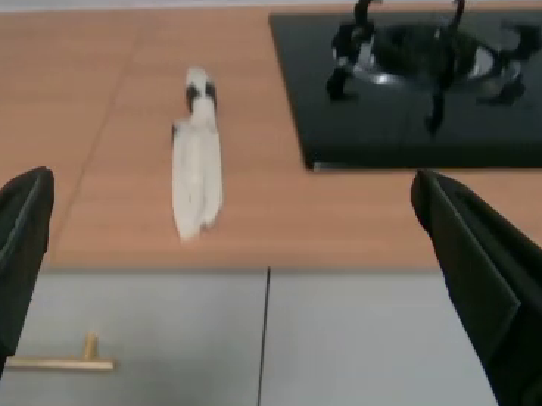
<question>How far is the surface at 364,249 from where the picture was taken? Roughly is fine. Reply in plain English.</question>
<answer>Depth: 35 centimeters.</answer>
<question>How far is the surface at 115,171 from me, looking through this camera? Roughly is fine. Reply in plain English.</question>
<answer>That's 38 centimeters.</answer>
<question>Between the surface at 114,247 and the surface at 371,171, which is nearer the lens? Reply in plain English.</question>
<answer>That's the surface at 114,247.</answer>
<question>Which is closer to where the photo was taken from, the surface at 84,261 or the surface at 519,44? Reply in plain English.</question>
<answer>Going with the surface at 84,261.</answer>
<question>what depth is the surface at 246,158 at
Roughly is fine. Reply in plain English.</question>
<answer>That's 40 centimeters.</answer>
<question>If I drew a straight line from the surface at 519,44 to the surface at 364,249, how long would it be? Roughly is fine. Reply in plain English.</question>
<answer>Looks like 40 centimeters.</answer>
